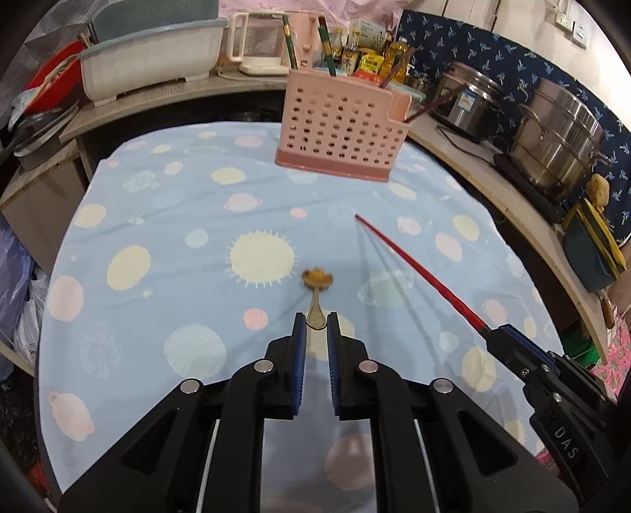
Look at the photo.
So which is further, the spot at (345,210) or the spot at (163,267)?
The spot at (345,210).
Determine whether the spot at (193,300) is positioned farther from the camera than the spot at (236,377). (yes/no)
Yes.
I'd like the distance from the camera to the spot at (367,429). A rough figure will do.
14 cm.
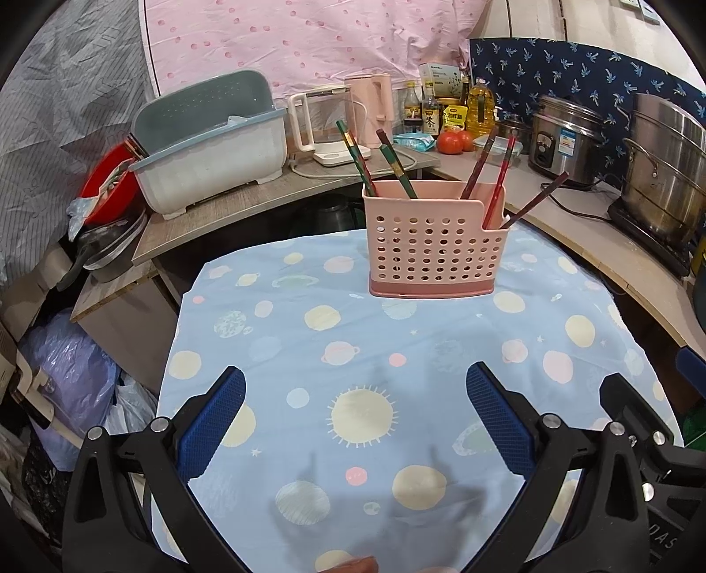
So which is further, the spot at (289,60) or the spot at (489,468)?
The spot at (289,60).
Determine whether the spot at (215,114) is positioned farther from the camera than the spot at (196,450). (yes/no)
Yes.
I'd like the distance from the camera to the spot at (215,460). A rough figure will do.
21 cm.
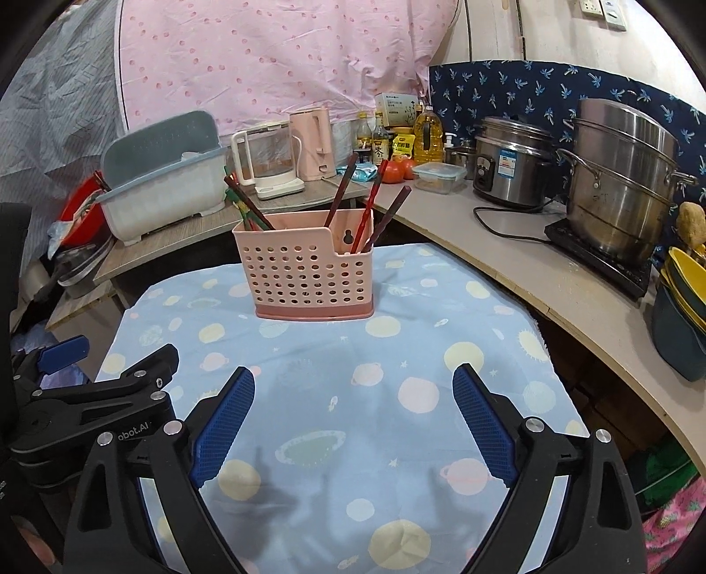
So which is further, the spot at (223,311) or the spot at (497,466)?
The spot at (223,311).
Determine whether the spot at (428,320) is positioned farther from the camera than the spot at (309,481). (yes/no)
Yes.
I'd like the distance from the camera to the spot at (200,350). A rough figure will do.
35 cm.
